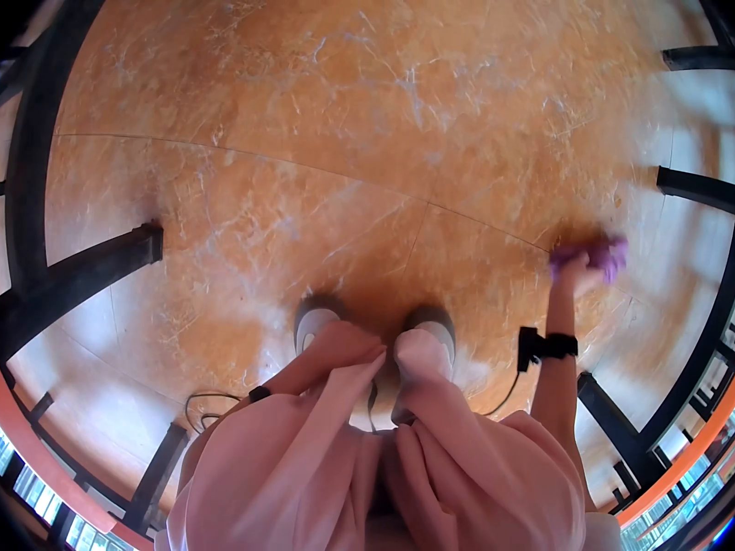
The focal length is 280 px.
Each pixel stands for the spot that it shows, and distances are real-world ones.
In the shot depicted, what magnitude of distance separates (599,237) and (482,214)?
0.291 metres

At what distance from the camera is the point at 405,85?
1.123ft

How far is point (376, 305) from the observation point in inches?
17.83

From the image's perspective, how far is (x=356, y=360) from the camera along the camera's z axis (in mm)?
371

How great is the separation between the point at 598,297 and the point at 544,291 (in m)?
0.185

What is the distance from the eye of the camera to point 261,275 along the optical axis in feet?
1.435

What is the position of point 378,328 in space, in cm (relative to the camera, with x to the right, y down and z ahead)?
(1.8, 8.8, 46.5)

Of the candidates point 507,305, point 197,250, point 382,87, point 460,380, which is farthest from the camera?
point 460,380

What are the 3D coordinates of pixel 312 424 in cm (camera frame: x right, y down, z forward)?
(-4.5, 12.2, 20.6)

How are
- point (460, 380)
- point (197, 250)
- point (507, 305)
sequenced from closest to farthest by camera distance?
point (197, 250), point (507, 305), point (460, 380)

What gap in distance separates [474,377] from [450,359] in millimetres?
130

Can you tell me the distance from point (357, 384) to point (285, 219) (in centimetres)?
25.8

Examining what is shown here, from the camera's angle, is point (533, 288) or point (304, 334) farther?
point (533, 288)

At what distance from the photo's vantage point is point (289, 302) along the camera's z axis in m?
0.455

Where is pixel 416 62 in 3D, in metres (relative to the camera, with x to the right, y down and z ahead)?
(0.071, -0.320, 0.330)

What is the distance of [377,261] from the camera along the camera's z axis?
0.428m

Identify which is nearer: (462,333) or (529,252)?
(529,252)

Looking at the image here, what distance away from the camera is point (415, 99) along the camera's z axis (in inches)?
13.77

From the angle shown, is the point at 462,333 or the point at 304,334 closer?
the point at 304,334

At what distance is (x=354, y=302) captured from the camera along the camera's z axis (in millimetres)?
452

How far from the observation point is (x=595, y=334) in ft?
1.683

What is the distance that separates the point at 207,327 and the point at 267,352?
12.9 centimetres

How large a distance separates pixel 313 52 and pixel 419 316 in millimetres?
460
